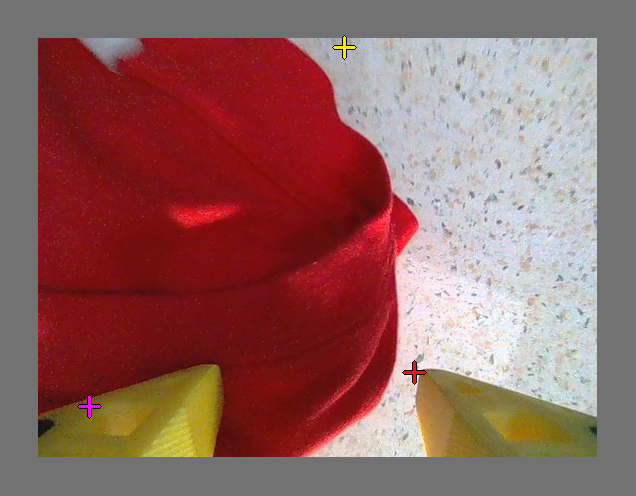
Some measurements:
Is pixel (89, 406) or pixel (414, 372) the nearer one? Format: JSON {"value": "pixel (89, 406)"}
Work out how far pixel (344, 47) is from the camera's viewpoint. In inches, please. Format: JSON {"value_in": 5.8}
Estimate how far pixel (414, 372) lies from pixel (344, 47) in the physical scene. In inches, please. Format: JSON {"value_in": 5.3}
